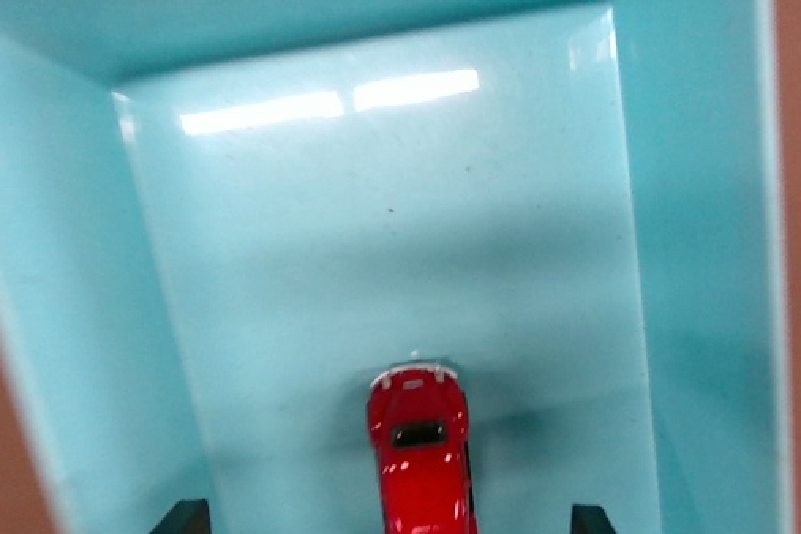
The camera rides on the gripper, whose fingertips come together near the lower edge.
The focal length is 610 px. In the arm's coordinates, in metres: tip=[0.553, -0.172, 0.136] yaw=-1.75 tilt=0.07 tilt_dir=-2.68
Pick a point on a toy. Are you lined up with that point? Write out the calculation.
Toy: pixel (417, 409)
Going straight down, the gripper lands at: (399, 392)
Gap right in the picture ≈ 0.008 m
Gap up in the picture ≈ -0.006 m
Picture right, in the arm's axes = (cos(yaw), sin(yaw)) = (cos(-1.75), sin(-1.75)) = (-0.178, -0.984)
Picture up, in the arm's axes = (-sin(yaw), cos(yaw)) = (0.984, -0.178)
Move = gap right × picture right + gap up × picture up = 0.008 × (-0.178, -0.984) + (-0.006) × (0.984, -0.178) = (-0.007, -0.007) m
New position = tip + move = (0.553, -0.172) + (-0.007, -0.007) = (0.546, -0.179) m
Length of the move = √((-0.007)² + (-0.007)²) = 0.010 m
Lined up (within 0.02 m)? 0.010 < 0.02, so yes
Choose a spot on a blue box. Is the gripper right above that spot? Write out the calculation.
Blue box: pixel (266, 161)
Going straight down, the gripper lands at: (399, 392)
Gap right in the picture ≈ -0.057 m
Gap up in the picture ≈ 0.100 m
Picture right, in the arm's axes = (cos(yaw), sin(yaw)) = (cos(-1.75), sin(-1.75)) = (-0.178, -0.984)
Picture up, in the arm's axes = (-sin(yaw), cos(yaw)) = (0.984, -0.178)
Move = gap right × picture right + gap up × picture up = -0.057 × (-0.178, -0.984) + 0.100 × (0.984, -0.178) = (0.109, 0.038) m
New position = tip + move = (0.553, -0.172) + (0.109, 0.038) = (0.662, -0.134) m
Length of the move = √(0.109² + 0.038²) = 0.115 m
Lined up (within 0.02 m)? 0.115 ≥ 0.02, so no
